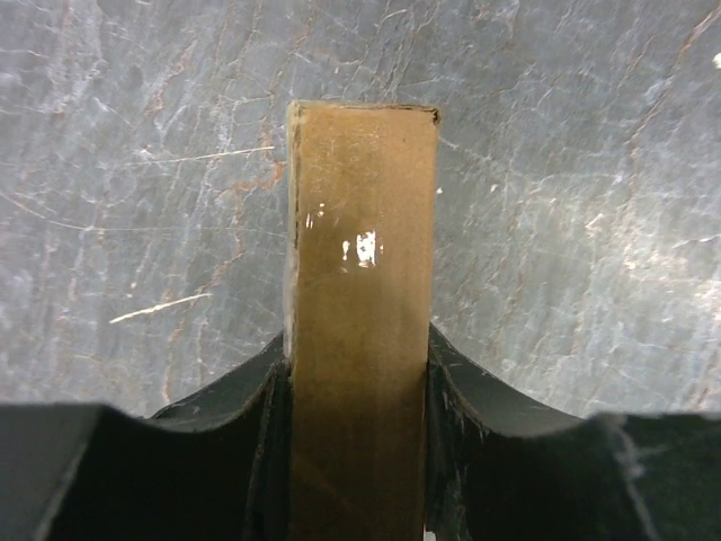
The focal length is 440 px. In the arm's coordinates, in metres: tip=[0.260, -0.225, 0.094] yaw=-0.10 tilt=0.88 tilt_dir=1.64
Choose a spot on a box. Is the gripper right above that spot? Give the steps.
Box: pixel (361, 248)
Where the gripper would land: (360, 329)
Error right in the image ≈ 0.012 m
Error up in the image ≈ 0.024 m
Image right, in the arm's axes = (cos(yaw), sin(yaw)) = (cos(-0.10), sin(-0.10)) = (0.995, -0.100)
Image up, in the arm's axes = (-sin(yaw), cos(yaw)) = (0.100, 0.995)
Move = error right * image right + error up * image up = 0.012 * (0.995, -0.100) + 0.024 * (0.100, 0.995) = (0.014, 0.023) m
Goal = tip + move = (0.260, -0.225) + (0.014, 0.023) = (0.274, -0.202) m
Length of the move = sqrt(0.014^2 + 0.023^2) = 0.027 m
Lined up (within 0.02 m)? 0.027 >= 0.02, so no
